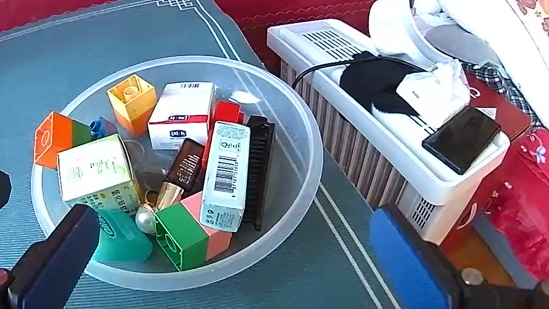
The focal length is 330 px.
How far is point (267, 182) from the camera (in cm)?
23.8
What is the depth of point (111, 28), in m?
0.50
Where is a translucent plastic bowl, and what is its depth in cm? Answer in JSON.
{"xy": [294, 122], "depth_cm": 26.2}
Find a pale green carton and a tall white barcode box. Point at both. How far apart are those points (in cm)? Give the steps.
Pale green carton: pixel (96, 175), depth: about 20.1 cm
Tall white barcode box: pixel (227, 170), depth: about 18.9 cm
Difference in the image plane: about 8.7 cm
Depth difference = 20.1 - 18.9 = 1.2 cm
Distance = sqrt(difference in the image plane^2 + depth difference^2) = sqrt(8.7^2 + 1.2^2) = 8.8 cm
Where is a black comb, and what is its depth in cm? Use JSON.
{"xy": [260, 170], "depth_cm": 24.0}
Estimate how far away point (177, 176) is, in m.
0.22
